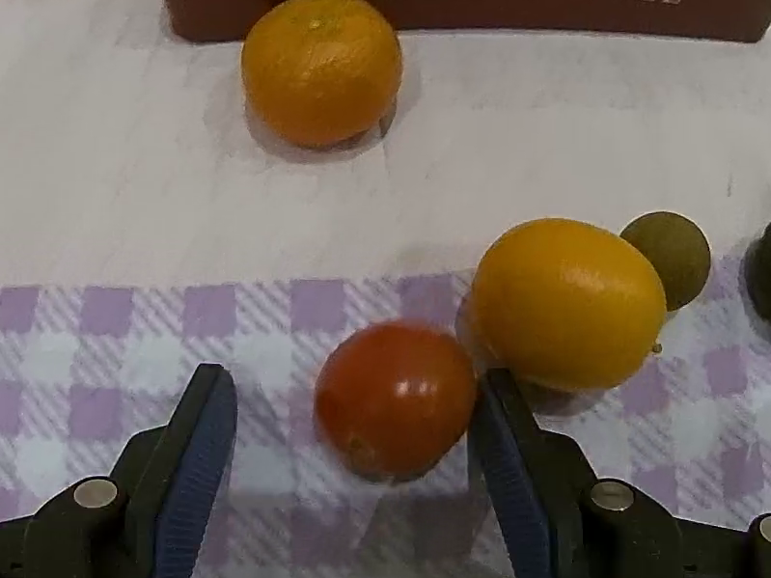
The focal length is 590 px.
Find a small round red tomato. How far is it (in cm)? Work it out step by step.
Position in the image: (397, 402)
Endpoints: (337, 455), (455, 337)
Apparent size = √((455 - 337)² + (455 - 337)²) = 167 px
True size ≈ 3.0 cm
Distance from the camera = focal length × true size / apparent size = 590 × 3.0 / 167 = 10.6 cm
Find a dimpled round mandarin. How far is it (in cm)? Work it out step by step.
Position in the image: (324, 69)
Endpoints: (241, 71), (402, 71)
Apparent size = 402 - 241 = 161 px
True size ≈ 3.9 cm
Distance from the camera = focal length × true size / apparent size = 590 × 3.9 / 161 = 14.3 cm
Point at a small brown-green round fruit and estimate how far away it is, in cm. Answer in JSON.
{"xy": [672, 258], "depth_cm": 11.8}
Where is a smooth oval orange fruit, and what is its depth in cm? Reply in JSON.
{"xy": [570, 316], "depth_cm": 10.2}
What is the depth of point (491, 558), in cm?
10.5
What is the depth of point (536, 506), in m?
0.076
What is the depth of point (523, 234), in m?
0.111
